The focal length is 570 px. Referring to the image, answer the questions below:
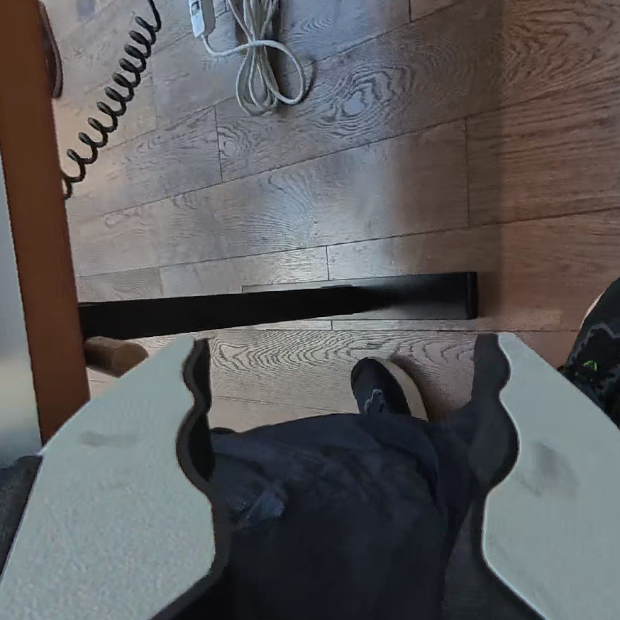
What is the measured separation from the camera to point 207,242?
4.597ft

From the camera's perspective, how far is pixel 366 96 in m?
1.05

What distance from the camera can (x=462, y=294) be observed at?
900mm

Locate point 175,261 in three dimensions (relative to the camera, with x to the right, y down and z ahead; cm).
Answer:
(-33.1, -10.9, 150.6)

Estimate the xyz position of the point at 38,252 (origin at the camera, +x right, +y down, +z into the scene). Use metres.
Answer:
(-0.151, -0.029, 0.342)

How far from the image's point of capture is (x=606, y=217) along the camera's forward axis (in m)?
0.78

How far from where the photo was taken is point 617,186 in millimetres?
767

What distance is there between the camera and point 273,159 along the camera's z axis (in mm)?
1224

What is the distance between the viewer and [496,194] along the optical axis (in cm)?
89.0

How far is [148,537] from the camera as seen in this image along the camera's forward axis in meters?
0.07

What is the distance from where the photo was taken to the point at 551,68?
0.82 m
